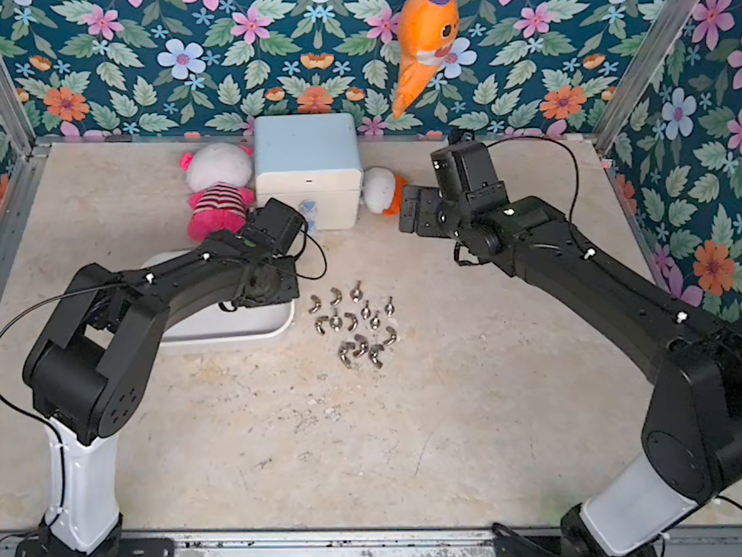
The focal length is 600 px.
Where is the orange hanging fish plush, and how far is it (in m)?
(430, 11), 0.935 m
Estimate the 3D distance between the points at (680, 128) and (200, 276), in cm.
89.2
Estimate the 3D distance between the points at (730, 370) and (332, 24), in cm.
77.7
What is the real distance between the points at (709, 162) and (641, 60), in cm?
22.9
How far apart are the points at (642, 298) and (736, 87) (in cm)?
60.1
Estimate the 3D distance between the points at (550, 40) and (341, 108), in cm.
39.9
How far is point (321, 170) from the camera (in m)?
0.966
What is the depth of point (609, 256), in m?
0.568
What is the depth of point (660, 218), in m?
1.091
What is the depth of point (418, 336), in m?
0.957
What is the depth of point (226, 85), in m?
1.170
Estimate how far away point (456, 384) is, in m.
0.911
